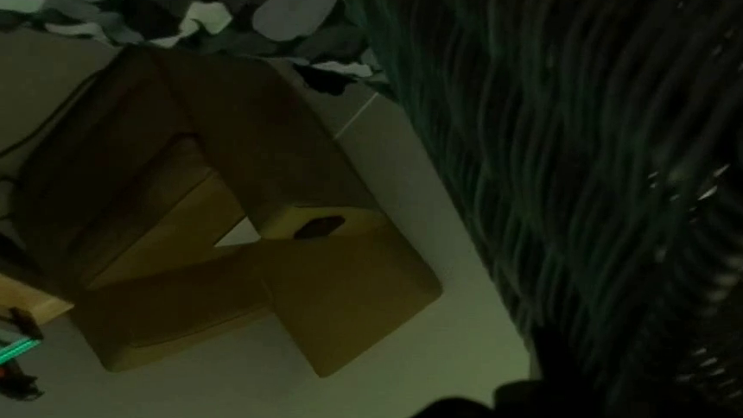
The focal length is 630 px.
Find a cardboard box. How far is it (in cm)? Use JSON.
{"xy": [246, 204], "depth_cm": 158.6}
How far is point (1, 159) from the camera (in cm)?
173.8
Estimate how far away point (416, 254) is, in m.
2.311
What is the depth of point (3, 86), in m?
1.508
